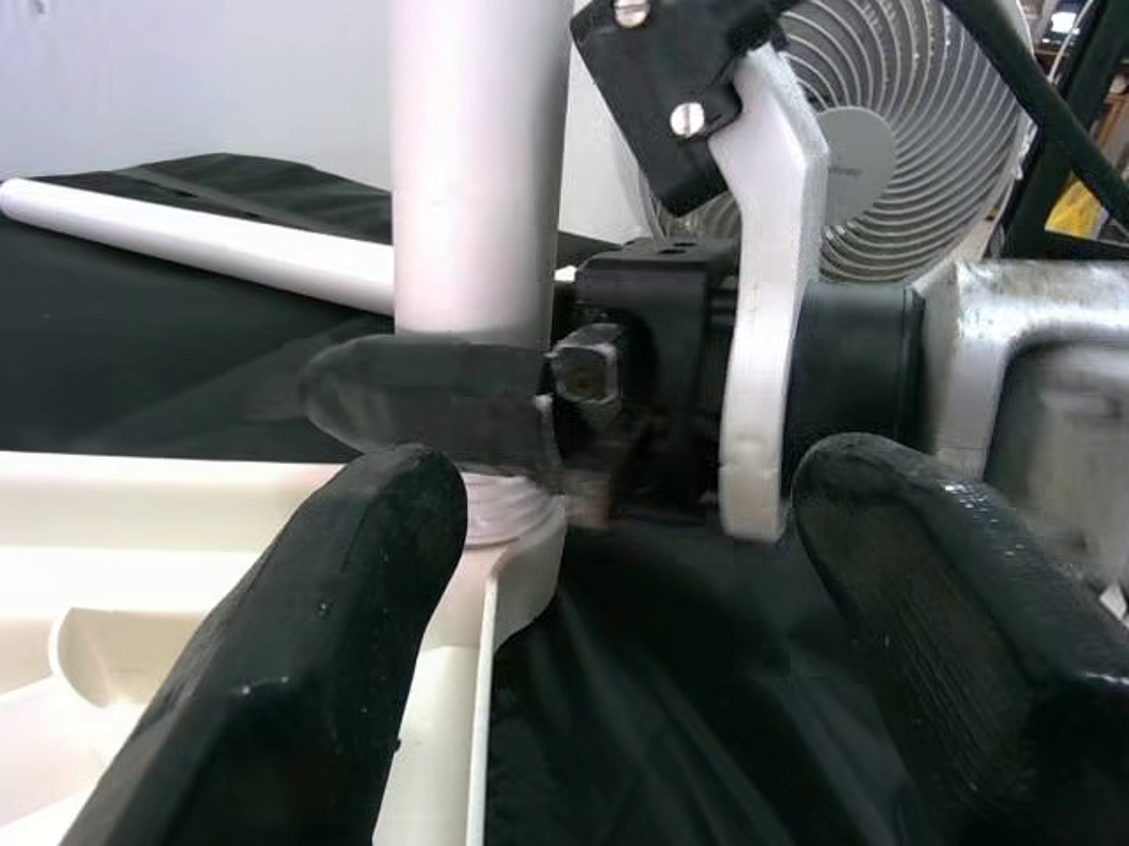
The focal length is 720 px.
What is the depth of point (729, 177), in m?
0.12
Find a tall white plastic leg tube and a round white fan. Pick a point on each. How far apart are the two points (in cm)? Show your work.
Tall white plastic leg tube: pixel (480, 69), depth ≈ 12.5 cm
Round white fan: pixel (923, 124), depth ≈ 39.8 cm
Gap in the image plane ≈ 23.7 cm
Depth gap = 39.8 - 12.5 = 27.3 cm
Distance = √(gap in the image plane² + depth gap²) = √(23.7² + 27.3²) = 36.2 cm
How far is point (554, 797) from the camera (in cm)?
14.7
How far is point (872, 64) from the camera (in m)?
0.39
